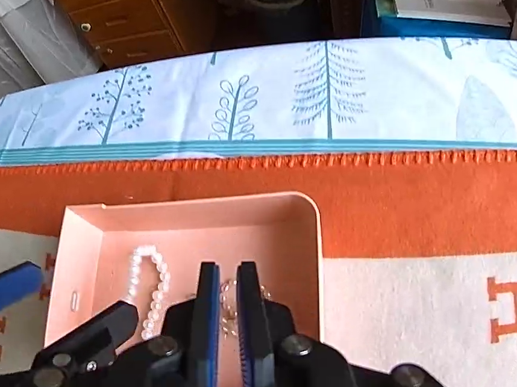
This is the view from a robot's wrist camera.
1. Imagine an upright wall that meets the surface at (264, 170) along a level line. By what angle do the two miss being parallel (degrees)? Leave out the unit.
90
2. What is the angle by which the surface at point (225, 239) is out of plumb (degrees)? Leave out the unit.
86
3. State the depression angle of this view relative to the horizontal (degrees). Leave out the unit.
62
